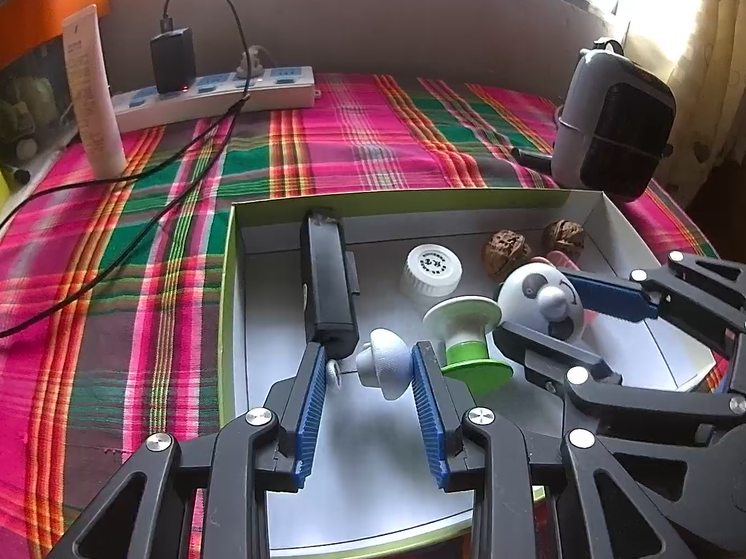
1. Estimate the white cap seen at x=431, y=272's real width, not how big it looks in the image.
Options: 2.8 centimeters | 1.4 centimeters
2.8 centimeters
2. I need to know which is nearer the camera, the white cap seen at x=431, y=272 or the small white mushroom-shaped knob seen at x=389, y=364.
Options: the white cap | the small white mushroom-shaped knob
the small white mushroom-shaped knob
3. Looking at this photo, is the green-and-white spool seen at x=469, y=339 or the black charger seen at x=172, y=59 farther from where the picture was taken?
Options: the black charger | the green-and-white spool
the black charger
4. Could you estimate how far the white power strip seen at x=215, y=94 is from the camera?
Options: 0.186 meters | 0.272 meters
0.272 meters
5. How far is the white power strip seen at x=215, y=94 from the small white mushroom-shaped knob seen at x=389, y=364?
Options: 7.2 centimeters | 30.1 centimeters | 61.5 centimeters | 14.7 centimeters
30.1 centimeters
